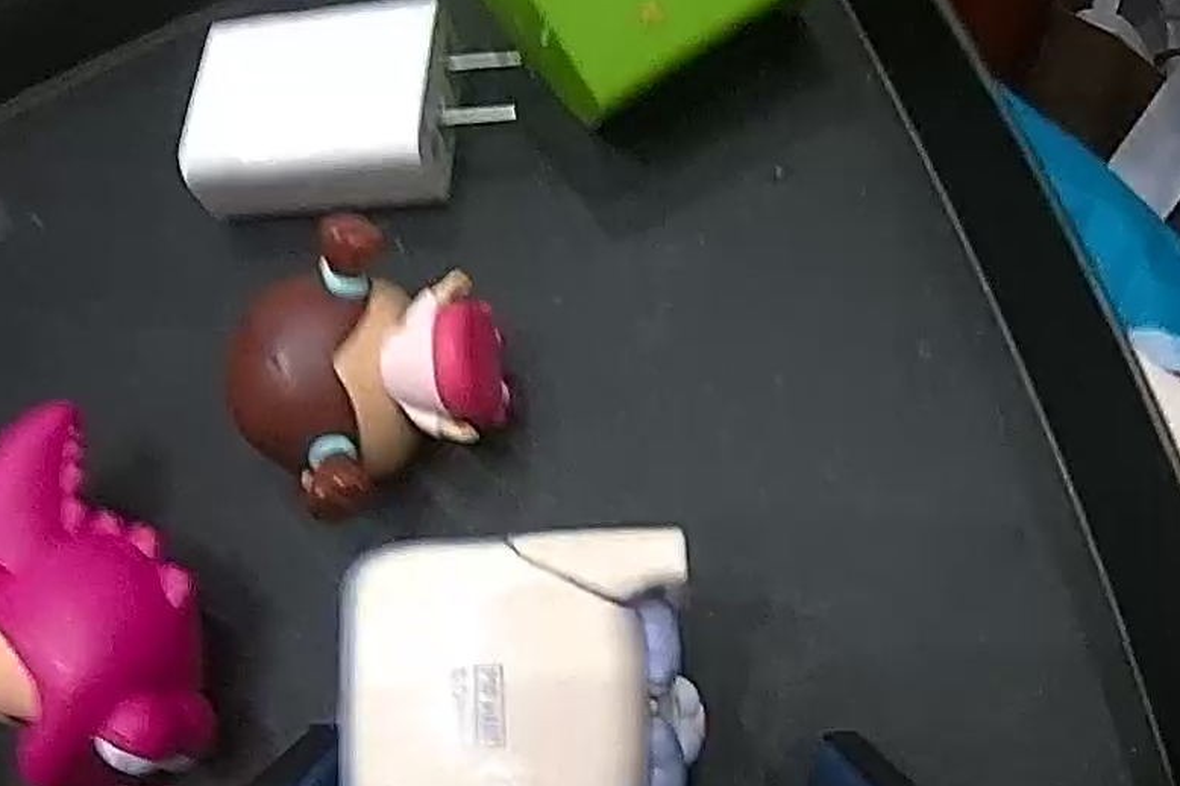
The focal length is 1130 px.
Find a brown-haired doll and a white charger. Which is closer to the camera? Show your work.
Brown-haired doll: pixel (345, 370), depth ≈ 16.7 cm
White charger: pixel (311, 110), depth ≈ 19.0 cm
Compare the depths: 16.7 < 19.0
Closer to the camera: brown-haired doll
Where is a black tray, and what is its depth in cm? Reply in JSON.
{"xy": [927, 493], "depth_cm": 17.4}
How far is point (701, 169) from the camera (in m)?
0.20
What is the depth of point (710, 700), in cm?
16.9
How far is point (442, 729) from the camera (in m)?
0.13
